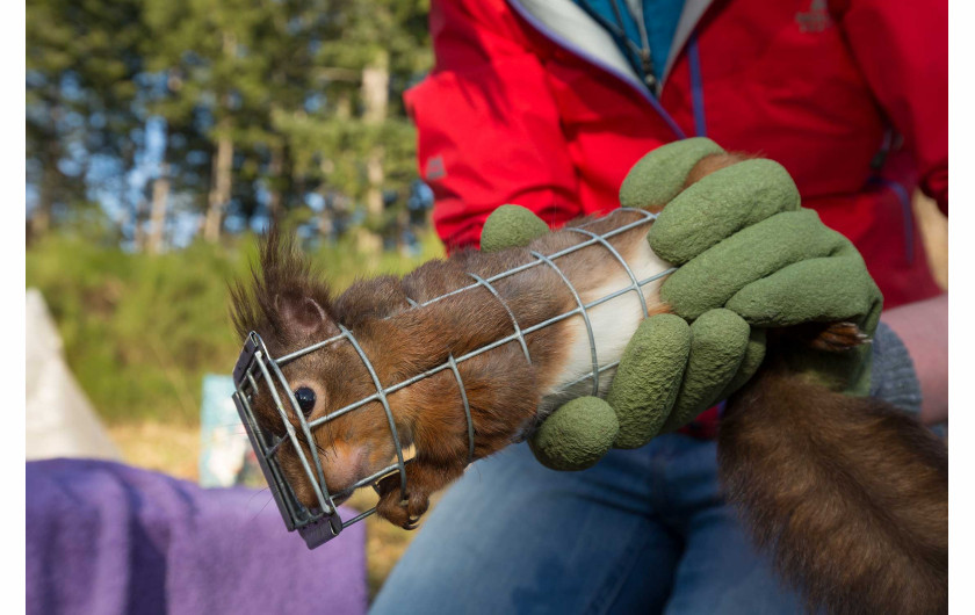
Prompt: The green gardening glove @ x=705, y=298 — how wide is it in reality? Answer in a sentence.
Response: I'd put it at 0.133 meters.

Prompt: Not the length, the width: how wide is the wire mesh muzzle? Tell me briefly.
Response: Something like 0.061 meters.

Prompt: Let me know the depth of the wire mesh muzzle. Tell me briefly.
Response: Close to 0.353 meters.

